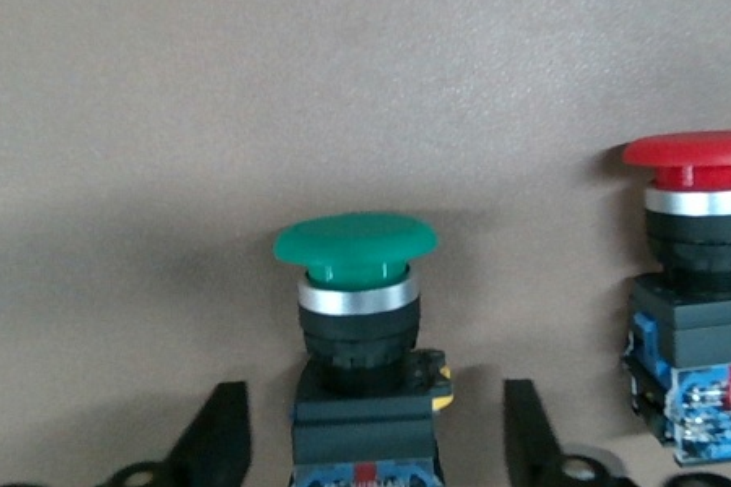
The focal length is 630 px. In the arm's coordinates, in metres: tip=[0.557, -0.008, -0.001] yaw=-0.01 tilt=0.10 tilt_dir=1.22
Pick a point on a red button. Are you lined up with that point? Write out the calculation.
Red button: pixel (713, 297)
Spot straight below the gripper: (374, 406)
Offset right in the picture ≈ 0.080 m
Offset up in the picture ≈ 0.031 m
Picture right, in the arm's axes = (cos(yaw), sin(yaw)) = (cos(-0.01), sin(-0.01)) = (1.000, -0.010)
Picture up, in the arm's axes = (-sin(yaw), cos(yaw)) = (0.010, 1.000)
Move = offset right × picture right + offset up × picture up = 0.080 × (1.000, -0.010) + 0.031 × (0.010, 1.000) = (0.080, 0.030) m
Goal = tip + move = (0.557, -0.008) + (0.080, 0.030) = (0.637, 0.022) m
Distance to move = √(0.080² + 0.030²) = 0.085 m
Lined up (within 0.02 m)? 0.085 ≥ 0.02, so no
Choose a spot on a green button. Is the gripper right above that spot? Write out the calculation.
Green button: pixel (359, 340)
Spot straight below the gripper: (374, 406)
Offset right in the picture ≈ -0.002 m
Offset up in the picture ≈ 0.023 m
Picture right, in the arm's axes = (cos(yaw), sin(yaw)) = (cos(-0.01), sin(-0.01)) = (1.000, -0.010)
Picture up, in the arm's axes = (-sin(yaw), cos(yaw)) = (0.010, 1.000)
Move = offset right × picture right + offset up × picture up = -0.002 × (1.000, -0.010) + 0.023 × (0.010, 1.000) = (-0.002, 0.023) m
Goal = tip + move = (0.557, -0.008) + (-0.002, 0.023) = (0.555, 0.015) m
Distance to move = √((-0.002)² + 0.023²) = 0.023 m
Lined up (within 0.02 m)? 0.023 ≥ 0.02, so no
